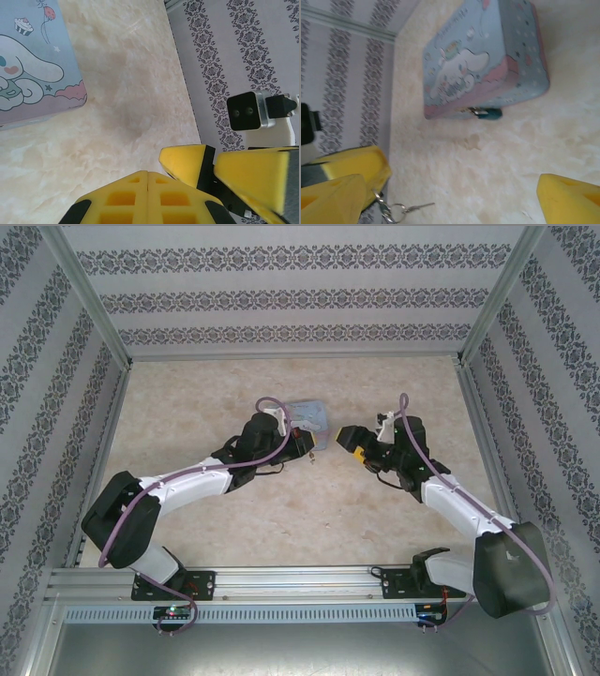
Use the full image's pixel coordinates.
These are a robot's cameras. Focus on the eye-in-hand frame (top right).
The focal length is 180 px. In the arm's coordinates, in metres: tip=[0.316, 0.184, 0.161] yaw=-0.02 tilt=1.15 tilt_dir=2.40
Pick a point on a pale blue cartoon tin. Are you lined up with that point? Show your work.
Pale blue cartoon tin: pixel (483, 60)
Going straight down, the gripper lands at: (587, 167)
Offset right in the image ≈ -0.048 m
Offset up in the image ≈ 0.107 m
Image right, in the arm's axes = (cos(yaw), sin(yaw)) = (cos(-0.02), sin(-0.02)) = (1.000, -0.020)
Image up, in the arm's axes = (-sin(yaw), cos(yaw)) = (0.020, 1.000)
Move = offset right * image right + offset up * image up = -0.048 * (1.000, -0.020) + 0.107 * (0.020, 1.000) = (-0.046, 0.108) m
Target = tip + move = (0.316, 0.184) + (-0.046, 0.108) = (0.270, 0.292) m
Length of the move = sqrt((-0.046)^2 + 0.108^2) = 0.117 m
Lined up (within 0.02 m)? 0.117 >= 0.02, so no
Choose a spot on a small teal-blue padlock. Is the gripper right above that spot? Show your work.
Small teal-blue padlock: pixel (490, 112)
Going straight down, the gripper lands at: (587, 167)
Offset right in the image ≈ -0.095 m
Offset up in the image ≈ 0.066 m
Image right, in the arm's axes = (cos(yaw), sin(yaw)) = (cos(-0.02), sin(-0.02)) = (1.000, -0.020)
Image up, in the arm's axes = (-sin(yaw), cos(yaw)) = (0.020, 1.000)
Move = offset right * image right + offset up * image up = -0.095 * (1.000, -0.020) + 0.066 * (0.020, 1.000) = (-0.094, 0.068) m
Target = tip + move = (0.316, 0.184) + (-0.094, 0.068) = (0.222, 0.252) m
Length of the move = sqrt((-0.094)^2 + 0.068^2) = 0.116 m
Lined up (within 0.02 m)? 0.116 >= 0.02, so no
